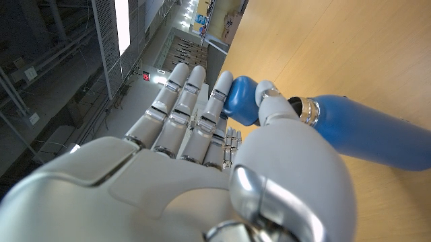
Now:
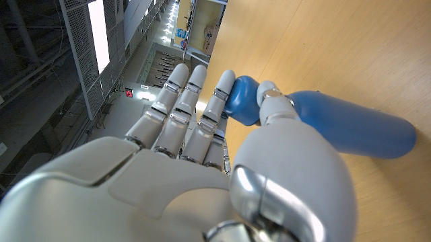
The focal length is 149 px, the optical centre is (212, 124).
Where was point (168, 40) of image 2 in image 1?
[187, 26]
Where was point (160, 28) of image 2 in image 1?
[180, 12]
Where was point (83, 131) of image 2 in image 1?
[103, 109]
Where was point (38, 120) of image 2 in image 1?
[65, 95]
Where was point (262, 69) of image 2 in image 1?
[284, 65]
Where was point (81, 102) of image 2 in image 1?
[102, 81]
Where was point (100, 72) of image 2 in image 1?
[121, 54]
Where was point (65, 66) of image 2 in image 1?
[90, 46]
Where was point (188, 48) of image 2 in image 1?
[206, 35]
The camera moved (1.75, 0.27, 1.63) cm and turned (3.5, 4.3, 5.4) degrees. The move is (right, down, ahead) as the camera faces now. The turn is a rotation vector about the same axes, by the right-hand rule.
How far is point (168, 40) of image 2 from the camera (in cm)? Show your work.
In image 1: (187, 26)
Lens distortion: small, but non-square pixels can throw off triangulation
Depth by eye ≈ 615.2 cm
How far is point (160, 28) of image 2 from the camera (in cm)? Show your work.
In image 1: (180, 12)
Lens distortion: small, but non-square pixels can throw off triangulation
Depth by eye ≈ 602.9 cm
